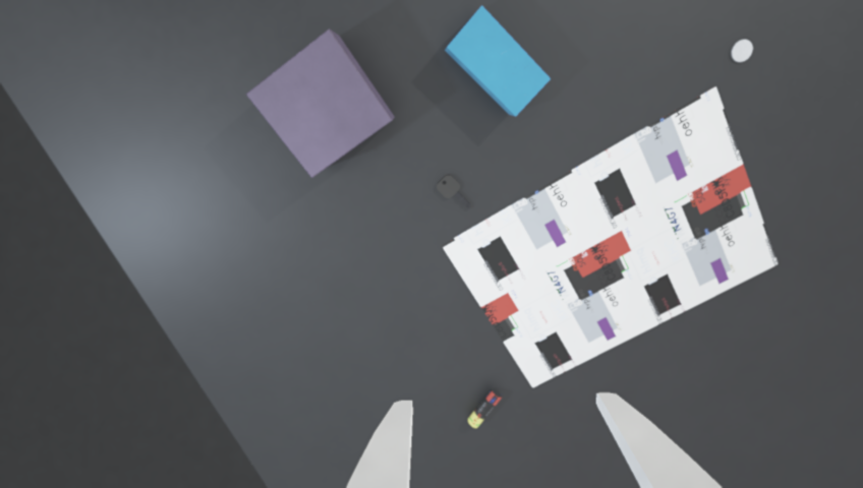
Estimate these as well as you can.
(1) The battery @ [484, 408]: how far in front of the fingers, along the direction the hand points?
Solution: 293 millimetres
(2) How far does the coin @ [741, 51] lie from the point of view of this shot?
Solution: 391 millimetres
(3) In the wrist cam view, is the coin @ [741, 51] up or down from where the gripper points, and by how much?
Solution: up: 135 millimetres
(4) Is the gripper going to be short of the sheet of paper @ [618, 242] even after moving 200 millimetres in the direction it points? Return a boolean.
Solution: true
(5) closest to fingertips? the spot at [241, 61] / the box @ [321, 103]
Solution: the box @ [321, 103]
(6) how far left-right is the sheet of paper @ [618, 242] relative to the hand
Solution: right: 173 millimetres
(7) Which way and how far, on each of its three axes, should the hand travel to reach the spot at [318, 163]?
Solution: left: 119 millimetres / up: 43 millimetres / forward: 250 millimetres
